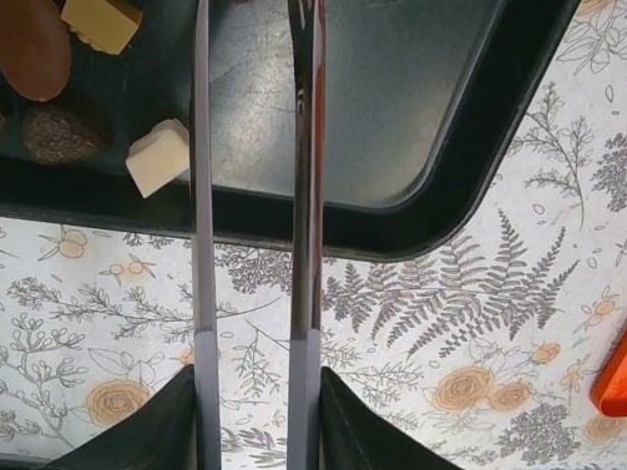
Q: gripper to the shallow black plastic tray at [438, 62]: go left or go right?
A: Right
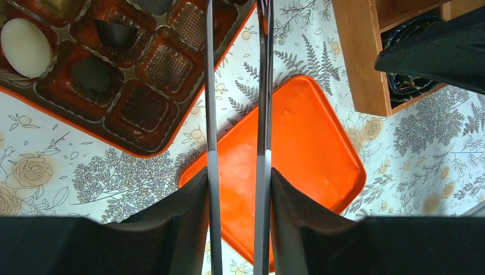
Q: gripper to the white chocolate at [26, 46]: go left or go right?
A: Left
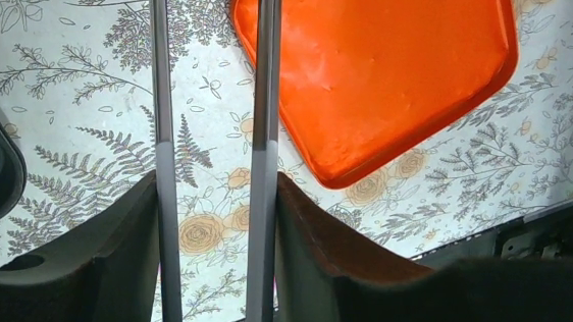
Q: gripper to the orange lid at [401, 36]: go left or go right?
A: Right
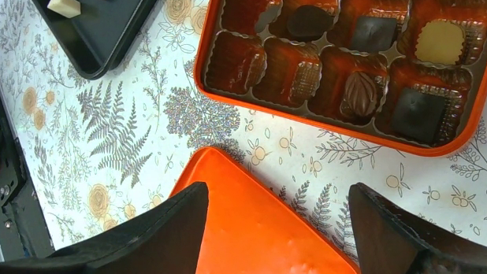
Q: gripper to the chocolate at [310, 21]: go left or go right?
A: Right
